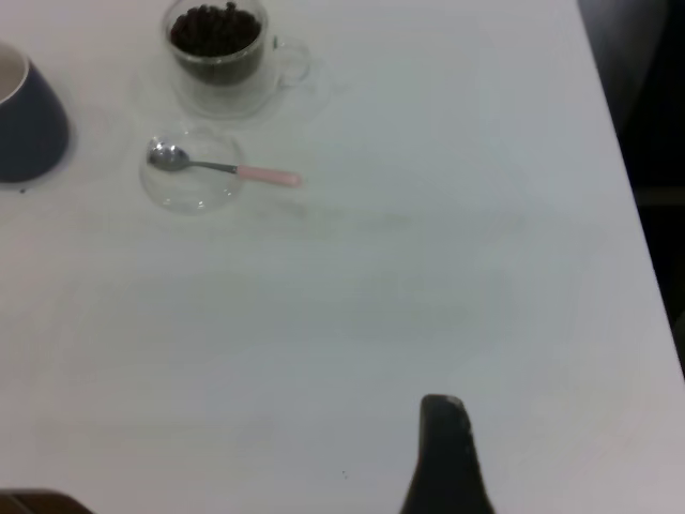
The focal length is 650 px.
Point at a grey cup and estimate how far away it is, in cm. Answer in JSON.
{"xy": [34, 125], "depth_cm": 50.9}
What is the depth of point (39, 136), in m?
0.52
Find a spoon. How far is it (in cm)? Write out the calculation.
Location: (167, 157)
Edges: (148, 152), (293, 187)
Apparent size = √((293 − 148)² + (187 − 152)²) = 149 px
Real size ≈ 13.0 cm
Distance = focal length × real size / apparent size = 650 × 13.0 / 149 = 56.7 cm
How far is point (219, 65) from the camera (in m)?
0.53
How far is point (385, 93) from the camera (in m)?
0.60
